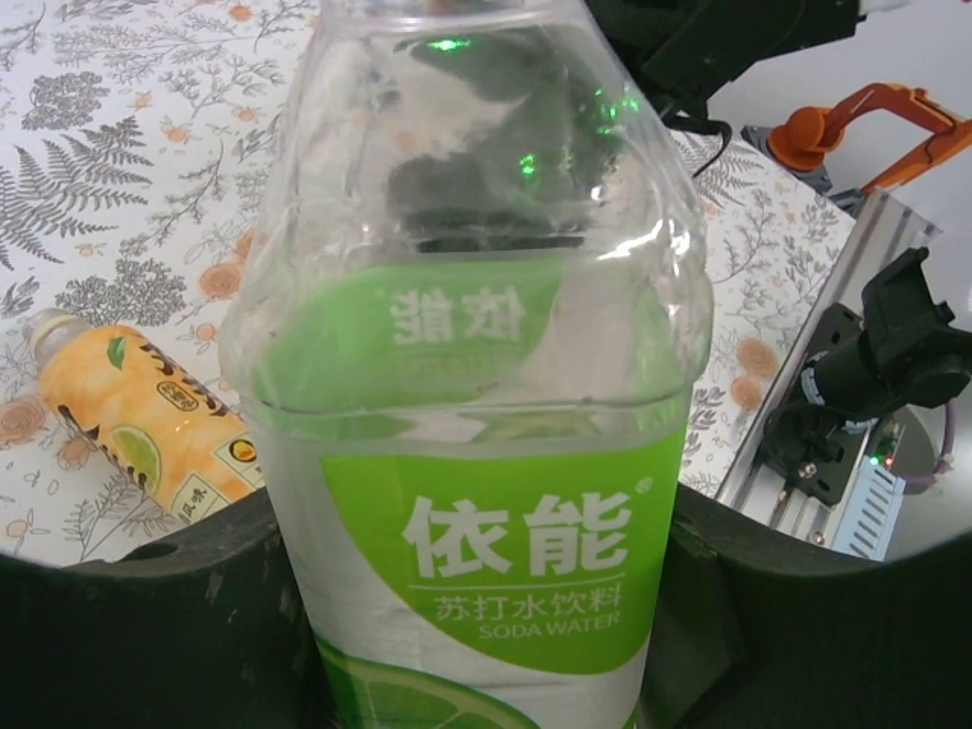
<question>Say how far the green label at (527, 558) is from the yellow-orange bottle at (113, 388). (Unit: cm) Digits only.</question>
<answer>30.9</answer>
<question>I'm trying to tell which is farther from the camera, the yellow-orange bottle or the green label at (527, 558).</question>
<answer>yellow-orange bottle</answer>
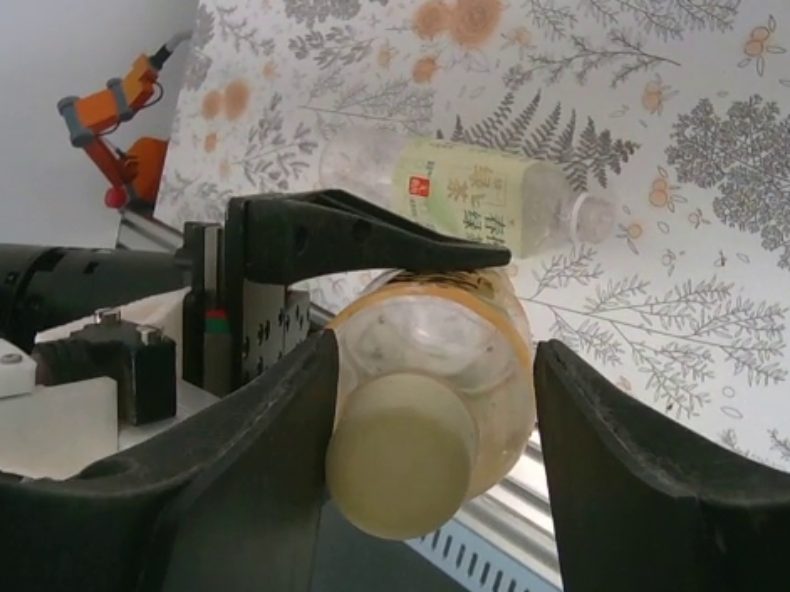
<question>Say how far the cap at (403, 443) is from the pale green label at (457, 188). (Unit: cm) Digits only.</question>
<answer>29.6</answer>
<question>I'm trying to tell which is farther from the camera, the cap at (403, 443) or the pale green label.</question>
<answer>pale green label</answer>
